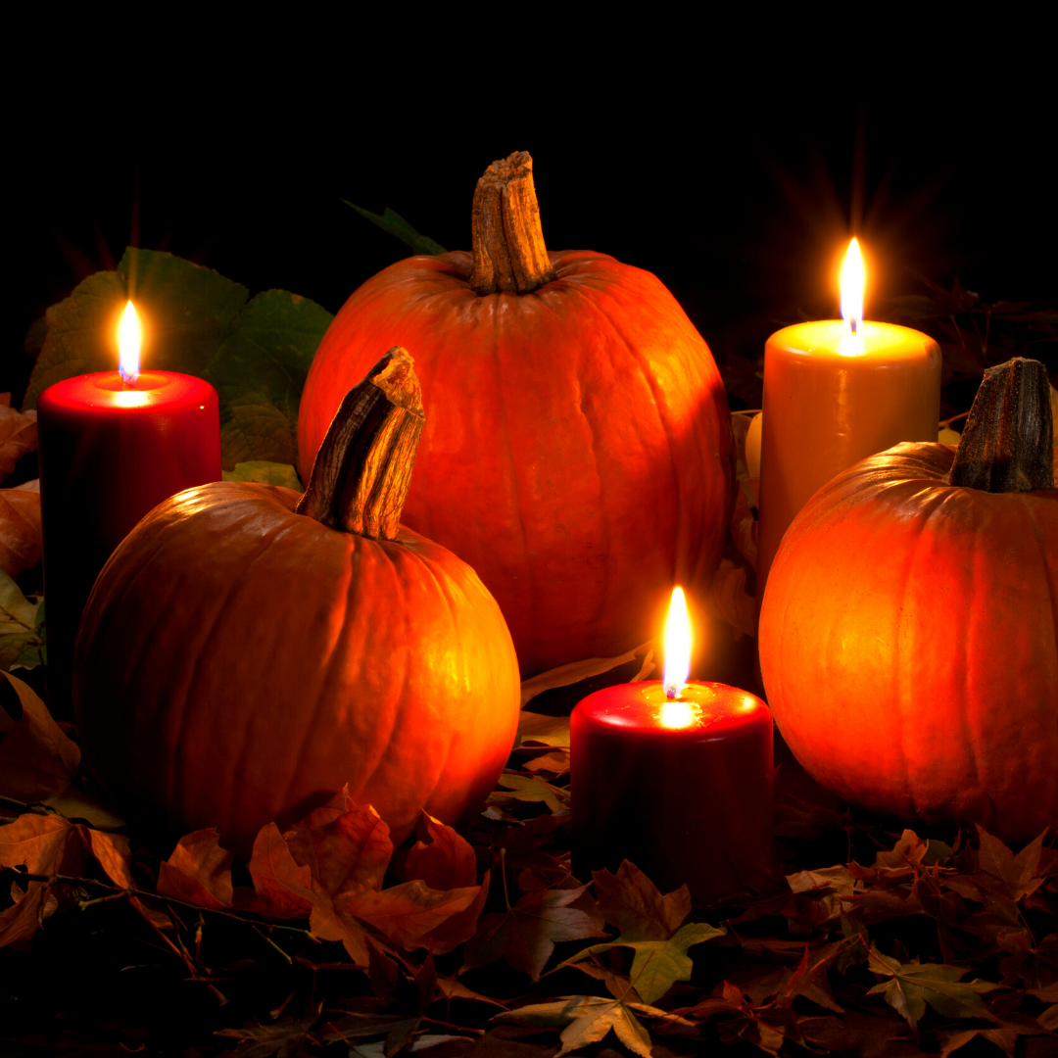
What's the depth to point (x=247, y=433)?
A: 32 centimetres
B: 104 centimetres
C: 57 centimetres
B: 104 centimetres
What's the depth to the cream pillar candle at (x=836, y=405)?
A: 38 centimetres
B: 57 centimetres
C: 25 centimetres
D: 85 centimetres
D: 85 centimetres
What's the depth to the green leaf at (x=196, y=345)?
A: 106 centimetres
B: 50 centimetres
A: 106 centimetres
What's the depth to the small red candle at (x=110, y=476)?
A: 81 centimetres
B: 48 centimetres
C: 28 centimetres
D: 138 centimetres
A: 81 centimetres
